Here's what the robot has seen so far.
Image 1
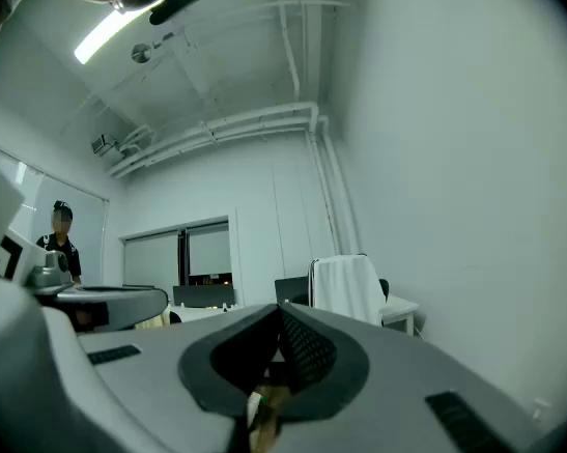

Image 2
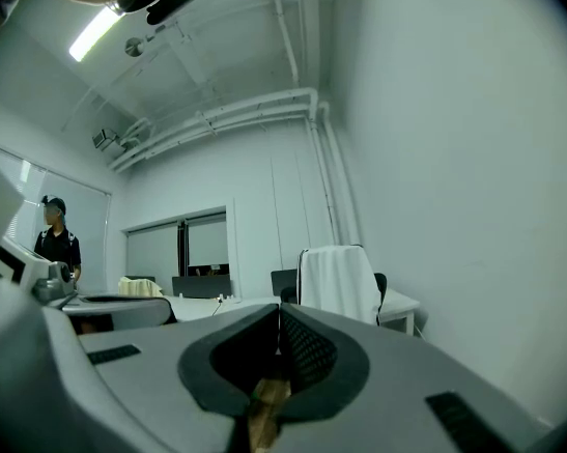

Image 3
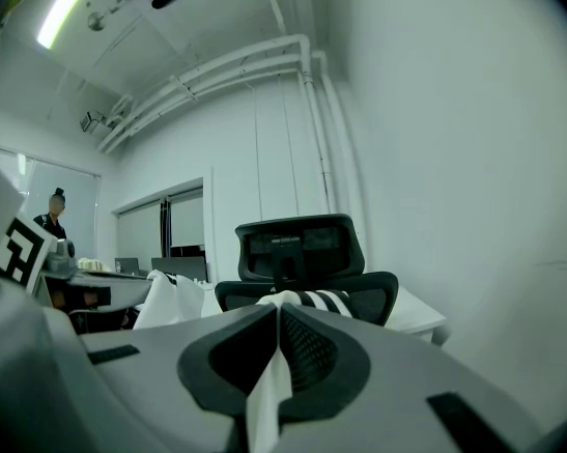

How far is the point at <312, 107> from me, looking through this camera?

1.19 m

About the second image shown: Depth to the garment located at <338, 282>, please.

0.60 m

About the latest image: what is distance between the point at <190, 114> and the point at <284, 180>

1.60 m

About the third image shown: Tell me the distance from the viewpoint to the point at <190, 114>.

1.55 m

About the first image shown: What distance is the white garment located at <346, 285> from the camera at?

0.65 m

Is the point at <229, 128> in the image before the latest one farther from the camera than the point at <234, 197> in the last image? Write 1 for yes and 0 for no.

1

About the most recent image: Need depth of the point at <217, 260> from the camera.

1.32 m

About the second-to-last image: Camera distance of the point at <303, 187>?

1.66 m

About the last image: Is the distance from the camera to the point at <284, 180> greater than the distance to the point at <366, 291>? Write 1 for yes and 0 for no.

1

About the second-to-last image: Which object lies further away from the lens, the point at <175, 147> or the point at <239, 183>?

The point at <175, 147>

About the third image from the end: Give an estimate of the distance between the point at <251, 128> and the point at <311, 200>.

1.17 m

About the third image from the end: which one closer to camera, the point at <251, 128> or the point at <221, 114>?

The point at <251, 128>

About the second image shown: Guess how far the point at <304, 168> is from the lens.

1.70 m

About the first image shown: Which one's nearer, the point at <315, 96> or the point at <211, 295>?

The point at <211, 295>

